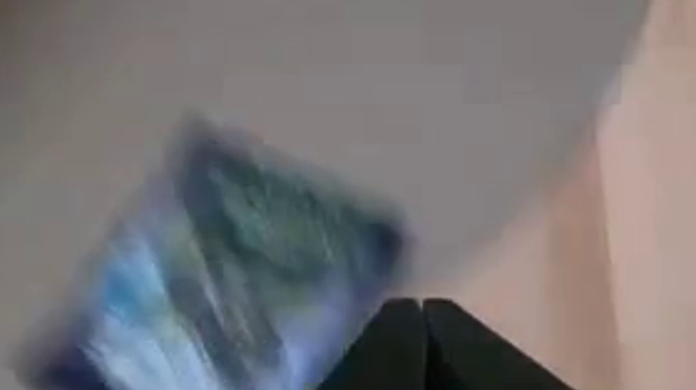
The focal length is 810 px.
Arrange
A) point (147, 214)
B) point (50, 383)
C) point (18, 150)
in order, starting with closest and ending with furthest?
point (50, 383) < point (147, 214) < point (18, 150)

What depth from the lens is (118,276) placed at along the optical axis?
7.72 inches

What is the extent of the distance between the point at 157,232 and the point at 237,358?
40 mm

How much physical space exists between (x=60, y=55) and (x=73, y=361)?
0.099 metres

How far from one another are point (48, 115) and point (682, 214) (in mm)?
173

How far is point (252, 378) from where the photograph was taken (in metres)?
0.181

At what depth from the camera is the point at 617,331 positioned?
18.5 cm

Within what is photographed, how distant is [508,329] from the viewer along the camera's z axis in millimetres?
188

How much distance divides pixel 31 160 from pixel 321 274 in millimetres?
92

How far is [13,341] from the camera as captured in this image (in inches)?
7.80

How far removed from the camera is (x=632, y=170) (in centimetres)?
20.3

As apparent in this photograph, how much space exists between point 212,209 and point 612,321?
100 mm

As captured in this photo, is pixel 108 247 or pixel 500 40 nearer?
pixel 108 247

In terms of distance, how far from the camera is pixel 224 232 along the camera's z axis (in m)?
0.199

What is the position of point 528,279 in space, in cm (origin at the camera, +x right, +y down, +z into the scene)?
(4.3, 2.0, 19.3)

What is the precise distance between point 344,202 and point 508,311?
4.9cm

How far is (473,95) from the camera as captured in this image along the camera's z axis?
21.8 centimetres

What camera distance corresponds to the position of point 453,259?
0.197 m

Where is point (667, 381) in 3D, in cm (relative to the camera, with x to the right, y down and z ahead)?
(7.1, 4.2, 17.9)

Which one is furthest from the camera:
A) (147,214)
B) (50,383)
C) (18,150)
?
(18,150)

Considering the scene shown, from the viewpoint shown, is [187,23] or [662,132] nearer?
[662,132]

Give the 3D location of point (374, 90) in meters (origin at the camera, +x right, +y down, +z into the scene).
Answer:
(0.007, -0.029, 0.222)
